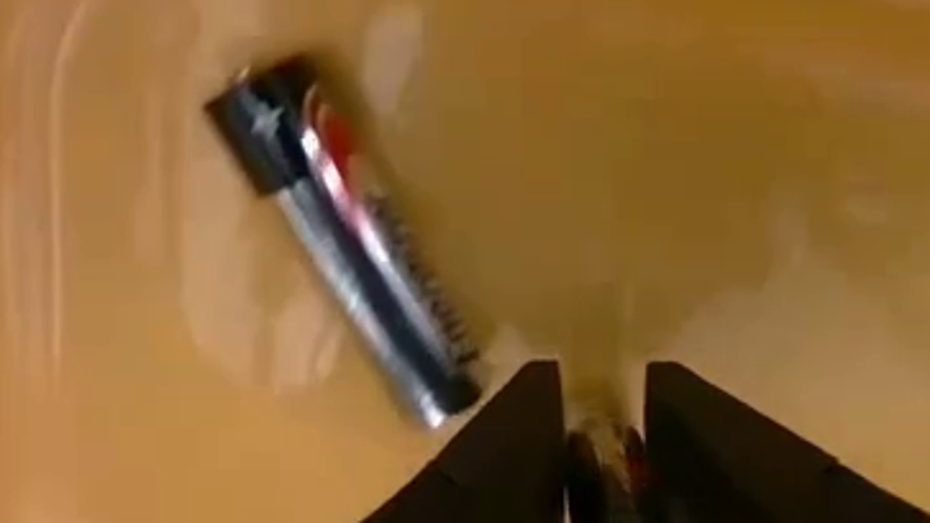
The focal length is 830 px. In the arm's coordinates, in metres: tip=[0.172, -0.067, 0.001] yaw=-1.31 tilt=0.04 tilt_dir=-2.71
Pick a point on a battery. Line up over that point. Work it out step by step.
Battery: at (613, 516)
Where the gripper would land: (603, 404)
Error right in the image ≈ -0.001 m
Error up in the image ≈ 0.000 m
Image right, in the arm's axes = (cos(yaw), sin(yaw)) = (cos(-1.31), sin(-1.31)) = (0.258, -0.966)
Image up, in the arm's axes = (-sin(yaw), cos(yaw)) = (0.966, 0.258)
Move = error right × image right + error up × image up = -0.001 × (0.258, -0.966) + 0.000 × (0.966, 0.258) = (0.000, 0.001) m
New position = tip + move = (0.172, -0.067) + (0.000, 0.001) = (0.172, -0.066) m
Distance to move = √(0.000² + 0.001²) = 0.001 m
Lined up before moving (within 0.02 m)? 0.001 < 0.02, so yes
